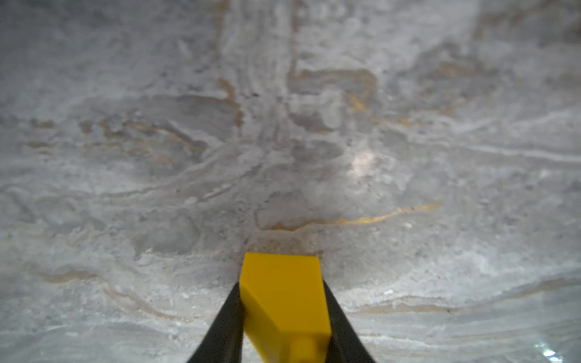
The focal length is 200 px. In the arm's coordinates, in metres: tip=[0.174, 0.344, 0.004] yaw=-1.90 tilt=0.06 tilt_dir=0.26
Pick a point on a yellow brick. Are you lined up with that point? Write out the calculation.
Yellow brick: at (283, 314)
Spot straight below the gripper: (282, 293)
Offset right in the picture ~ 0.001 m
Offset up in the picture ~ 0.015 m, ignoring height (the point only appears below the landing spot because of the viewpoint)
Picture right, in the arm's axes = (cos(yaw), sin(yaw)) = (cos(-1.90), sin(-1.90)) = (-0.323, -0.946)
Picture up, in the arm's axes = (-sin(yaw), cos(yaw)) = (0.946, -0.323)
Move = offset right * picture right + offset up * picture up = 0.001 * (-0.323, -0.946) + 0.015 * (0.946, -0.323) = (0.014, -0.006) m
Goal = tip + move = (0.174, 0.344) + (0.014, -0.006) = (0.188, 0.338) m
Length of the move = sqrt(0.014**2 + (-0.006)**2) = 0.015 m
Lined up (within 0.02 m)? 0.015 < 0.02, so yes
